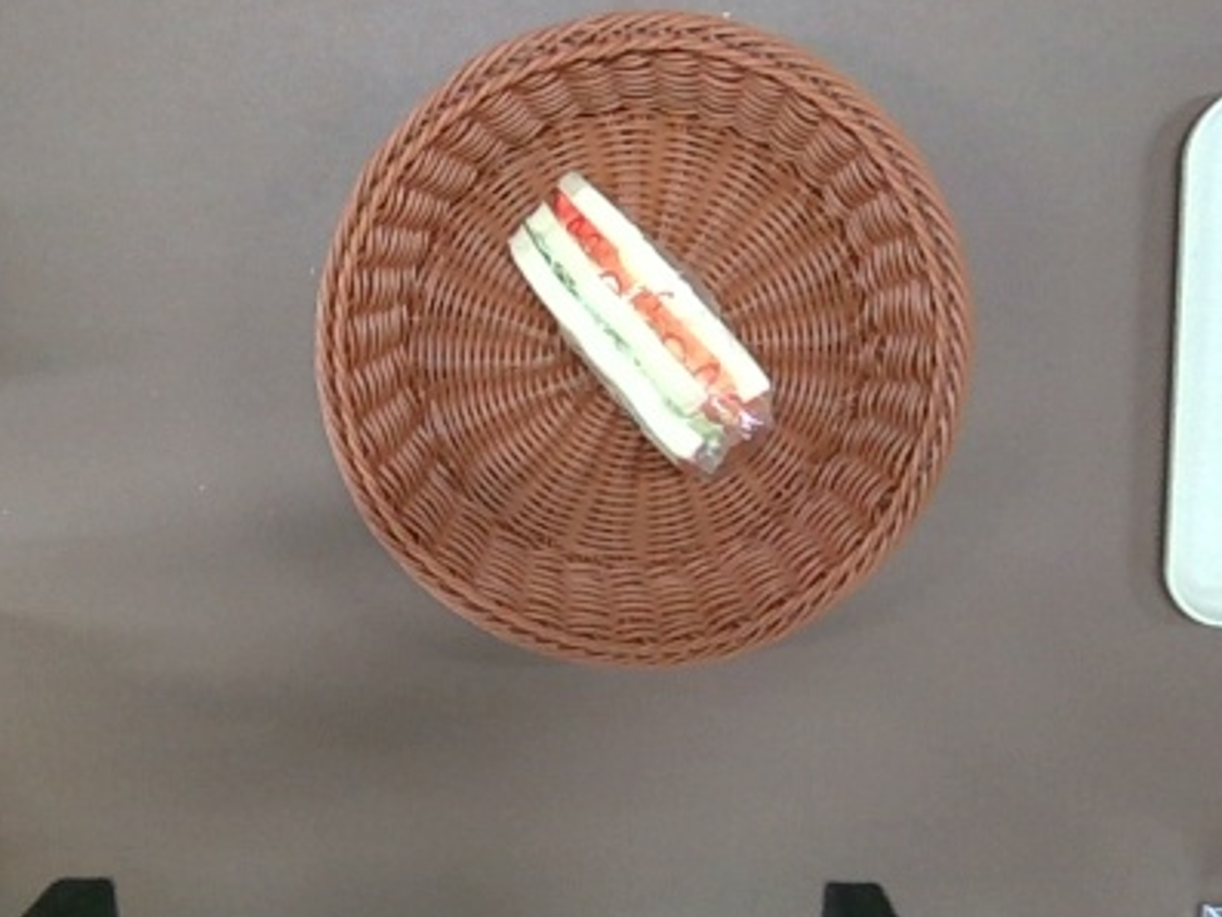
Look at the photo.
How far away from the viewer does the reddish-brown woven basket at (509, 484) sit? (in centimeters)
59.7

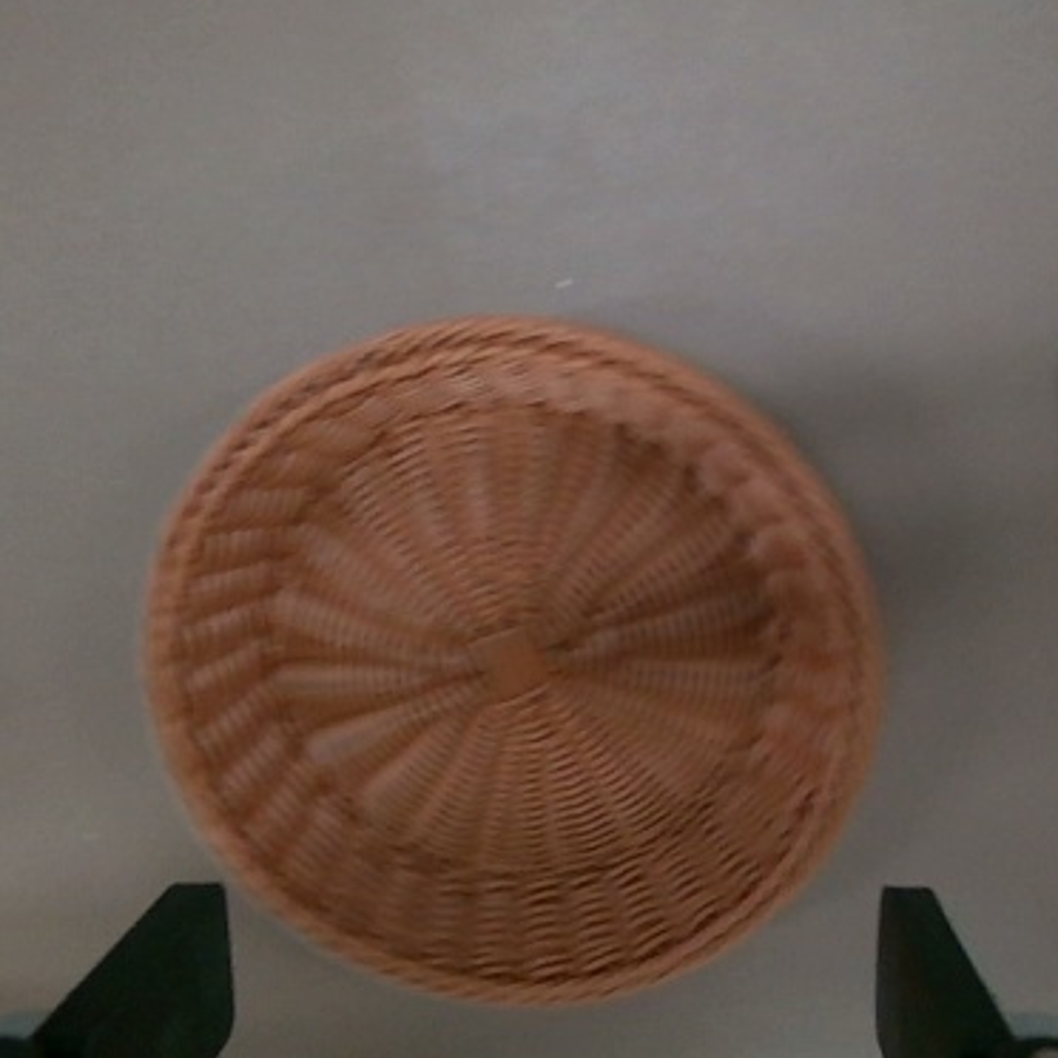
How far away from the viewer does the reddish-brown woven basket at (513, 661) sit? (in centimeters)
48.1

